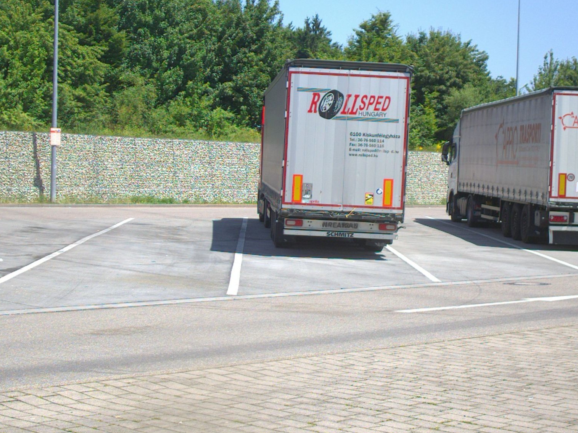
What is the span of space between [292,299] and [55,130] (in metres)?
33.2

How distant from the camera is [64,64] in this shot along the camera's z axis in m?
52.4

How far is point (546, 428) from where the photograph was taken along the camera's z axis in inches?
317

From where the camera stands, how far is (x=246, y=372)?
31.7 feet

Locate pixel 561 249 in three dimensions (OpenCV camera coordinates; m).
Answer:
(6.77, 0.81, 32.63)

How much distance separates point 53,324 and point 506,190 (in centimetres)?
2605

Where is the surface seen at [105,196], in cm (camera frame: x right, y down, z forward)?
(-701, -74, 4969)

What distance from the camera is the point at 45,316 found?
1546cm

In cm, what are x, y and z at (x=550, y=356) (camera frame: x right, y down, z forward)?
(224, 119, 1125)

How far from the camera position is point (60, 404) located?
8.13m

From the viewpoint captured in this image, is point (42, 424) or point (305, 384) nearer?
point (42, 424)

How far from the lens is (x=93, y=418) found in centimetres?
798

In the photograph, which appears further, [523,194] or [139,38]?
[139,38]

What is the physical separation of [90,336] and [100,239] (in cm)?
1611

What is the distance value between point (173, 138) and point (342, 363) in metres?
43.0

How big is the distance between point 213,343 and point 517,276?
12.5 m

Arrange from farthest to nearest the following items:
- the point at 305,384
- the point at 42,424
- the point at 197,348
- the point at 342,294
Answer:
the point at 342,294 → the point at 197,348 → the point at 305,384 → the point at 42,424

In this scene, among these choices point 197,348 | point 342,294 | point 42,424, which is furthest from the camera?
point 342,294

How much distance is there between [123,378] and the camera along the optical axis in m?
10.1

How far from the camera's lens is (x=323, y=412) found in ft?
27.2

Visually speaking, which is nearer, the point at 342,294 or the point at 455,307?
the point at 455,307

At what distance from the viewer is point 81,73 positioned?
5269cm

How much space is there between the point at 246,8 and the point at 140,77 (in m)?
7.97
